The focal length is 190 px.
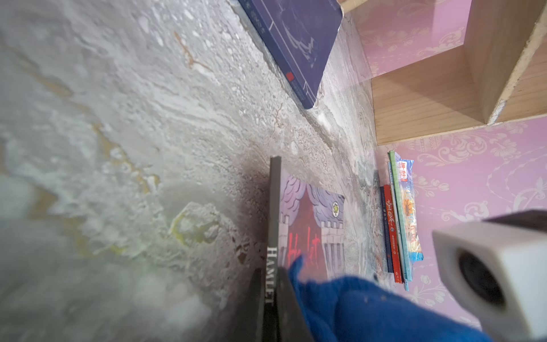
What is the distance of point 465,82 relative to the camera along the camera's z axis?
431mm

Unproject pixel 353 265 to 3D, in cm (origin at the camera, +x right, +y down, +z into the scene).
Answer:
(10.3, 11.4, 23.9)

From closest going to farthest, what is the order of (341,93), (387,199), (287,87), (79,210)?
(79,210) < (287,87) < (341,93) < (387,199)

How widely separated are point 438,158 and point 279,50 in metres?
0.692

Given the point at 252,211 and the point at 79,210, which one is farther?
the point at 252,211

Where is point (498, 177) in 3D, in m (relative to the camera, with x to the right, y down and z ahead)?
(0.609, 0.024, 0.512)

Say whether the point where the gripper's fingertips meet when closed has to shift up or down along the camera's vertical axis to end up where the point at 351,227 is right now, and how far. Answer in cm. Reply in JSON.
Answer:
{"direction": "down", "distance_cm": 2.1}

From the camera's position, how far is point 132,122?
0.211ft

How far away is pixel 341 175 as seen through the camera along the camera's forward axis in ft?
0.794

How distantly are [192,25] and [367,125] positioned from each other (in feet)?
1.398

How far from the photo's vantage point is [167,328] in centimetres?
6.6

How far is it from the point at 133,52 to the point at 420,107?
594mm

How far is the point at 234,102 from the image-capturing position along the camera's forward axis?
104 mm

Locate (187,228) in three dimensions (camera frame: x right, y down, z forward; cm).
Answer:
(-3.3, 2.2, 7.5)

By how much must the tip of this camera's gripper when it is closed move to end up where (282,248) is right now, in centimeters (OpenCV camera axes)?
(0.6, -0.7, 1.7)

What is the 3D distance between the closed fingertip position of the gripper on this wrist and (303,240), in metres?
0.049

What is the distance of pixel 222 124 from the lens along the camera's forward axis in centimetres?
9.6

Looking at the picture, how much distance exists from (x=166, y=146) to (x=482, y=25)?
553mm

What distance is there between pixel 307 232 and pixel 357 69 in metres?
0.394

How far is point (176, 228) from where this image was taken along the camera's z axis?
0.072m

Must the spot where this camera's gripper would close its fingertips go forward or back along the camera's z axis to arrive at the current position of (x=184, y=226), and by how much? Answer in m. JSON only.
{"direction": "back", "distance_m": 0.021}

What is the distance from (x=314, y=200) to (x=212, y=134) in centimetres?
10.3

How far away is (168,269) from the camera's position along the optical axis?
68mm

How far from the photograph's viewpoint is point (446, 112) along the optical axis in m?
0.439

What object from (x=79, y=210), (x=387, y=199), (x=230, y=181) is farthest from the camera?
(x=387, y=199)

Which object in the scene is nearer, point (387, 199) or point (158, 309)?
point (158, 309)

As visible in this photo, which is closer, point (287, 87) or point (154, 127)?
point (154, 127)
